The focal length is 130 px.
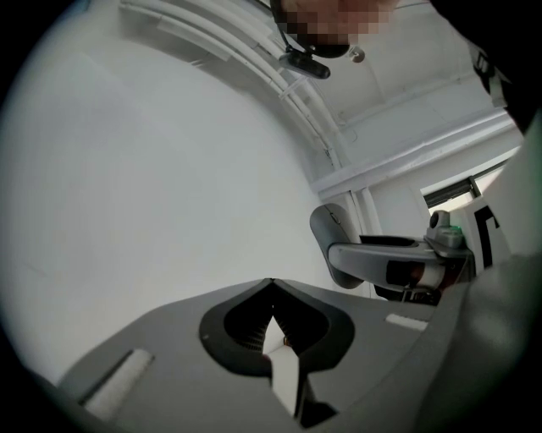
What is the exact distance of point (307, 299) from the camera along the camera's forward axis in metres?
0.069

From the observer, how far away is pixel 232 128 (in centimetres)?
74.7

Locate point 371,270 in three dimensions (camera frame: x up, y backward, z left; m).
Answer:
(-0.047, -0.090, -0.087)

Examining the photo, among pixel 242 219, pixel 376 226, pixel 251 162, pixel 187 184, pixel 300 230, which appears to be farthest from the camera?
pixel 376 226

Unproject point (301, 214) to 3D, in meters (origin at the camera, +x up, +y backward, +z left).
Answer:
(0.023, -1.076, -0.264)

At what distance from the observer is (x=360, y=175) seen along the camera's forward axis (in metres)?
1.175

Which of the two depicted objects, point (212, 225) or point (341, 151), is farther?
point (341, 151)

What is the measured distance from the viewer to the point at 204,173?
1.761 feet

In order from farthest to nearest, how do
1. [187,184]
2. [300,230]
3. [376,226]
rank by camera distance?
[376,226]
[300,230]
[187,184]

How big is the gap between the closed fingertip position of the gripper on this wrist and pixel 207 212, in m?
0.489

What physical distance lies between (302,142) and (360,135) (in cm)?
86.8

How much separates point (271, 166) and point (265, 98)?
1259 mm

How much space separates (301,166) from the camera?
139.6cm

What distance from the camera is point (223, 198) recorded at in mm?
579

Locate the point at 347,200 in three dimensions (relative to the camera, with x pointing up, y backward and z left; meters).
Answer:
(0.193, -1.388, -0.912)

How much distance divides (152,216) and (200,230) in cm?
18.2

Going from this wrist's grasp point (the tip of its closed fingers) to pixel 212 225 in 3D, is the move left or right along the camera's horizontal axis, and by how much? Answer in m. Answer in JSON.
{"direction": "left", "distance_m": 0.251}

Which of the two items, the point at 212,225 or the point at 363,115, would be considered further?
the point at 363,115

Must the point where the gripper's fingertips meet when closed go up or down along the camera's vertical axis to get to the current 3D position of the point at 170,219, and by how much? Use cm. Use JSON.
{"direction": "up", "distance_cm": 4.5}

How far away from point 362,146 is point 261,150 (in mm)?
1484

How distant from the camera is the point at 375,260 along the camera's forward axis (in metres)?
0.088

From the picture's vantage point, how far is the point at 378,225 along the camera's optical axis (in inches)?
43.21

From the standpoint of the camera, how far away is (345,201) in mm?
1542

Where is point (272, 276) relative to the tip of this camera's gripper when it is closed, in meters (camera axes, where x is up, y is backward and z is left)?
(-0.274, -0.550, 0.001)

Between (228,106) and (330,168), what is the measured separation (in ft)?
4.914

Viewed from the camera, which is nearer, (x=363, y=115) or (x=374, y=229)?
(x=374, y=229)

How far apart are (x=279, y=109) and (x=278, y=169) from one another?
131.2cm
